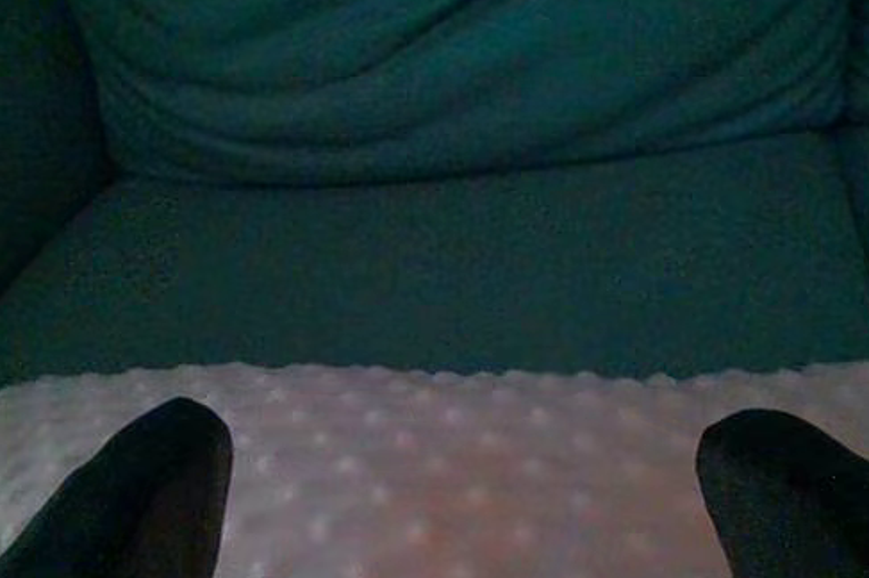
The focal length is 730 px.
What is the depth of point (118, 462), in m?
0.079
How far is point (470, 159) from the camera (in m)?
0.465
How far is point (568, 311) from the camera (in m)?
0.378
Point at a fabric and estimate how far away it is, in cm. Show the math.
Position in the image: (277, 74)
Endpoints: (97, 74), (843, 74)
Size in pixels = 843 − 97 = 746 px
Real size ≈ 48.6 cm
Depth = focal length × real size / size in pixels = 730 × 48.6 / 746 = 47.6 cm
